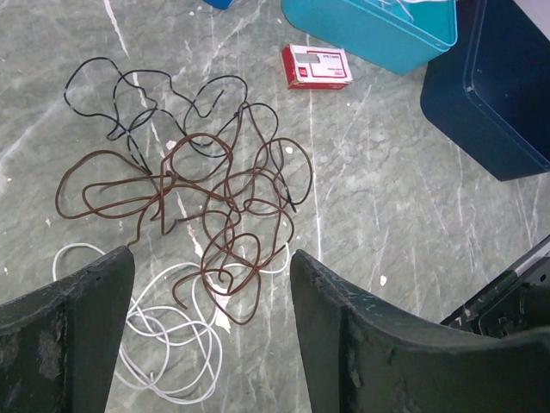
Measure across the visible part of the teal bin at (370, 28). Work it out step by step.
Physical size: about 15.4 cm
Edges: (314, 37), (456, 37)
Size in pixels = 456 - 314 = 142 px
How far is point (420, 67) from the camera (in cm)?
44.9
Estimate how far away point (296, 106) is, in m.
0.35
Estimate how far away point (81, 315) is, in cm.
9.5
